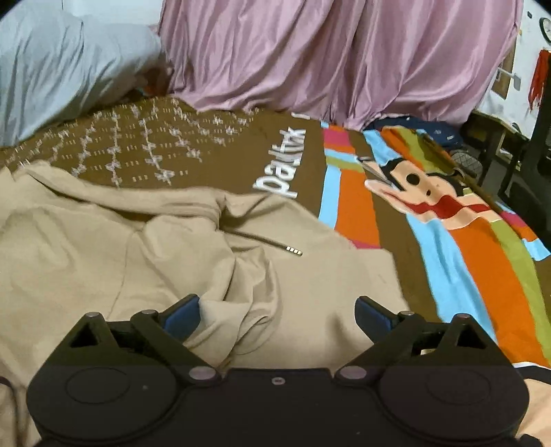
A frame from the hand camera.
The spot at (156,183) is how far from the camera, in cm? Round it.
32 cm
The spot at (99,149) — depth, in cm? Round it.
39 cm
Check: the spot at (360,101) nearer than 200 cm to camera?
Yes
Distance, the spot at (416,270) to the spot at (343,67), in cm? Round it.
96 cm
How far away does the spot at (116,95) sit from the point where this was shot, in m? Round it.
0.65 m
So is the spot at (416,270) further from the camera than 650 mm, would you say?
No
